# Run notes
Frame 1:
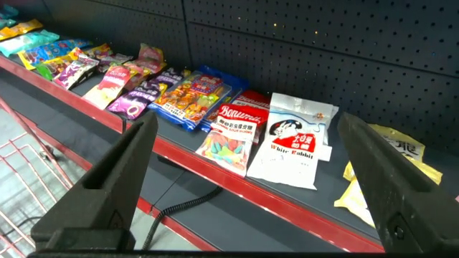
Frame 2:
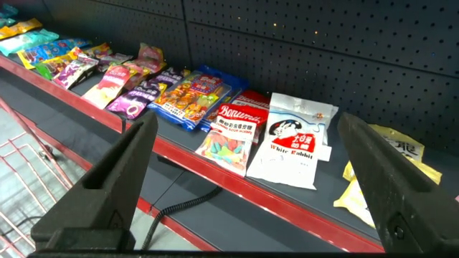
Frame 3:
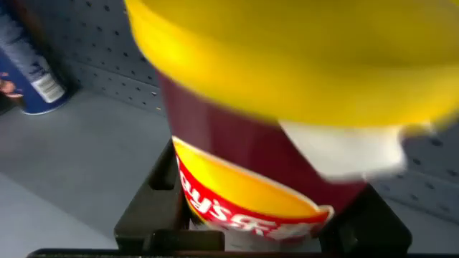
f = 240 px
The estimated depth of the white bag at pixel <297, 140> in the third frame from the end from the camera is 48.4 centimeters.
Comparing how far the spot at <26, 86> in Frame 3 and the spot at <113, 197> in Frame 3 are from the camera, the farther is the spot at <26, 86> in Frame 3.
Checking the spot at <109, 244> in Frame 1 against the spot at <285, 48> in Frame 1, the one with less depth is the spot at <109, 244> in Frame 1.
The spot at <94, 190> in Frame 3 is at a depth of 23.9 centimeters.
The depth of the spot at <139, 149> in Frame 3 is 27.4 centimeters.
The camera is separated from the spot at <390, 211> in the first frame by 8.5 centimeters.
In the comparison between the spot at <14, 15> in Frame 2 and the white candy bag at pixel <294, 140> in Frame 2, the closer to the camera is the white candy bag at pixel <294, 140> in Frame 2.
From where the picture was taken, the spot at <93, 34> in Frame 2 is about 96.9 centimeters away.
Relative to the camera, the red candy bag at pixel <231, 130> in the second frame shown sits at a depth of 52.7 centimeters.
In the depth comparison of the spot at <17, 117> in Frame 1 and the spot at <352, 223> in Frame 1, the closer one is the spot at <352, 223> in Frame 1.
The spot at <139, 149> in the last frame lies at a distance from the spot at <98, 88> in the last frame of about 12.6 centimeters.
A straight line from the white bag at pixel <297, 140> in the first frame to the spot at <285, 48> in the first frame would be 23.6 centimeters long.
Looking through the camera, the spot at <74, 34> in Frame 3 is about 27.5 centimeters away.
